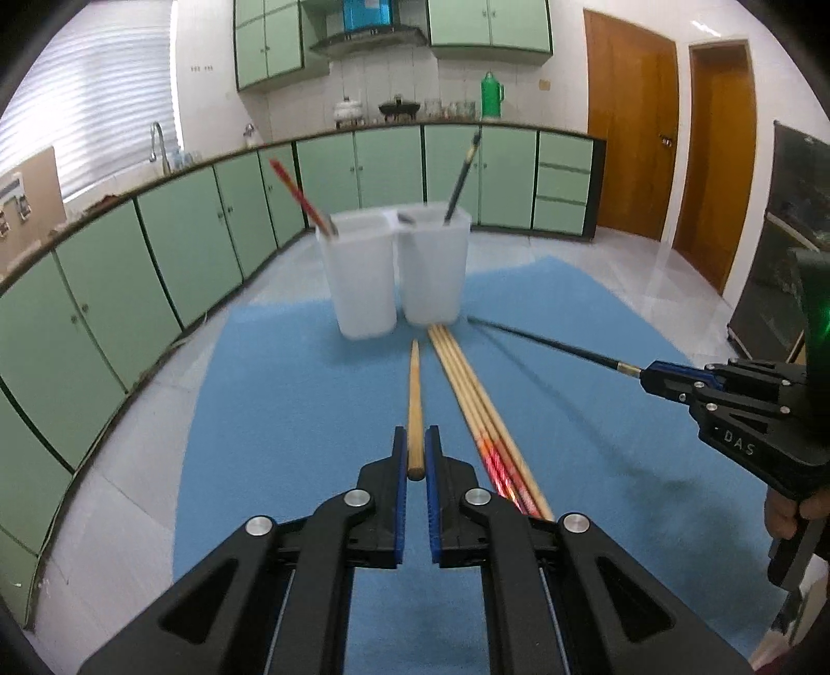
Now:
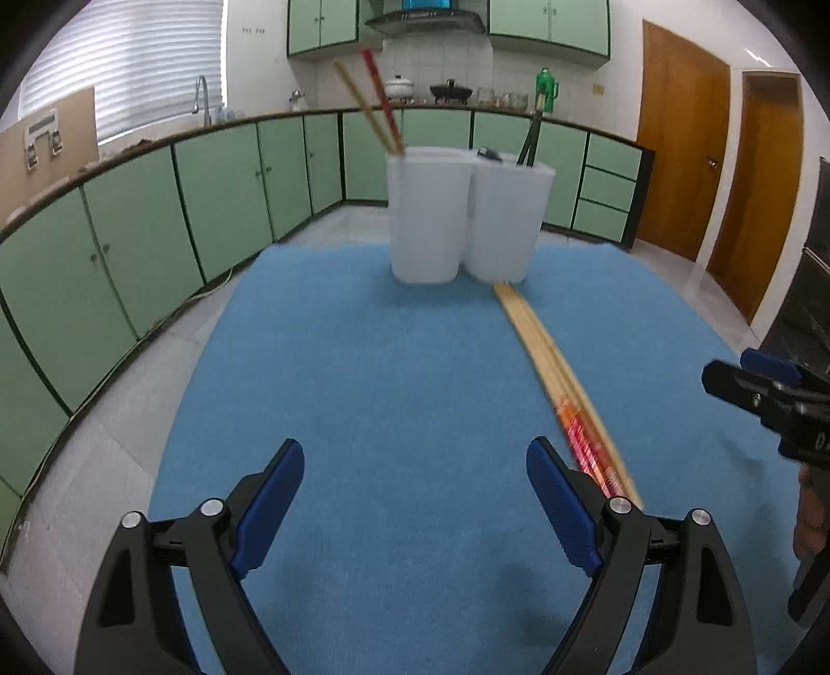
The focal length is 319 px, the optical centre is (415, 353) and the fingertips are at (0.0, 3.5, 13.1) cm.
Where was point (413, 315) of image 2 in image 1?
[358, 369]
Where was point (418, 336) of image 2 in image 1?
[361, 389]
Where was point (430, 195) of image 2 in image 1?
[361, 265]
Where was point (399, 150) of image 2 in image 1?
[329, 231]
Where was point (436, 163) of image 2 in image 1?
[360, 240]
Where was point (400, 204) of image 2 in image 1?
[337, 274]
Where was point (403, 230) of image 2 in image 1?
[343, 294]
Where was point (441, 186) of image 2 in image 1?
[368, 256]
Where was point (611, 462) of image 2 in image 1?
[524, 483]
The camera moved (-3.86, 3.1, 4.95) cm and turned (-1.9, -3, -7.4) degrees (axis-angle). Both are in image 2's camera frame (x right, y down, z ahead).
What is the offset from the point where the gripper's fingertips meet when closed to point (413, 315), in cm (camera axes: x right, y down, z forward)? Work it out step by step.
Match in image 1: (358, 369)
Lens distortion: small
With the camera's turn undone = (358, 369) rotated by (1.9, 3, 7.4) degrees = (374, 352)
Disparity in x = 374 - 413 = -39 px
Pixels from centre = 374 - 415 = -41 px
Depth = (focal length * move right - pixels from centre * move ahead) / disparity = (319 * (-3.86) - (-41) * 4.95) / (-39) = (-1231.34 - (-202.95)) / (-39) = -1028.39 / (-39) = 26.4 cm
Right of the camera = (x - centre x) * depth / focal length = (413 - 415) * 26.4 / 319 = -0.2 cm
Down from the camera = (y - centre y) * depth / focal length = (315 - 353) * 26.4 / 319 = -3.1 cm
From the fingertips = (right, down, depth) - fingertips = (-0.2, -3.1, 26.4) - (0.0, 3.5, 13.1) = (-0.2, -6.6, 13.3) cm
Between the fingers? no
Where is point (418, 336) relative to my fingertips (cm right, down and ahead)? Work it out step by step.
Match in image 1: (361, 389)
Lens distortion: small
With the camera's turn undone = (361, 389) rotated by (1.9, 3, 7.4) degrees = (375, 372)
Disparity in x = 375 - 418 = -43 px
Pixels from centre = 375 - 415 = -40 px
Depth = (focal length * move right - pixels from centre * move ahead) / disparity = (319 * (-3.86) - (-40) * 4.95) / (-43) = (-1231.34 - (-198)) / (-43) = -1033.34 / (-43) = 24.0 cm
Right of the camera = (x - centre x) * depth / focal length = (418 - 415) * 24.0 / 319 = 0.2 cm
Down from the camera = (y - centre y) * depth / focal length = (336 - 353) * 24.0 / 319 = -1.3 cm
From the fingertips = (right, down, depth) - fingertips = (0.2, -1.3, 24.0) - (0.0, 3.5, 13.1) = (0.2, -4.8, 10.9) cm
Between the fingers? no
